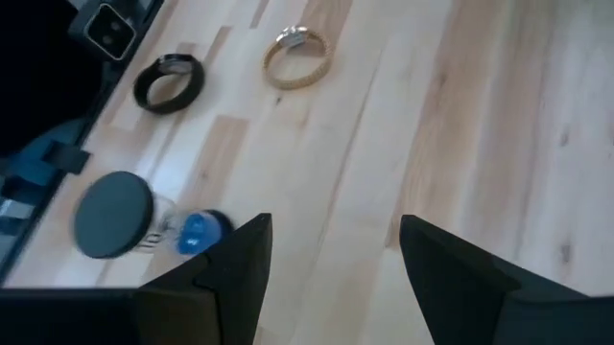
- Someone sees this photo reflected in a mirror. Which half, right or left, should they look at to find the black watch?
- Right.
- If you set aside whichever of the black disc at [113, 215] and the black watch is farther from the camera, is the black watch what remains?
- No.
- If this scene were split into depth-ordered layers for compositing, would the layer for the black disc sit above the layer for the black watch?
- Yes.
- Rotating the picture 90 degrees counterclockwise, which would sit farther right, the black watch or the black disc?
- The black disc.
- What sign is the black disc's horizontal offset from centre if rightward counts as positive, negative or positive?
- Negative.
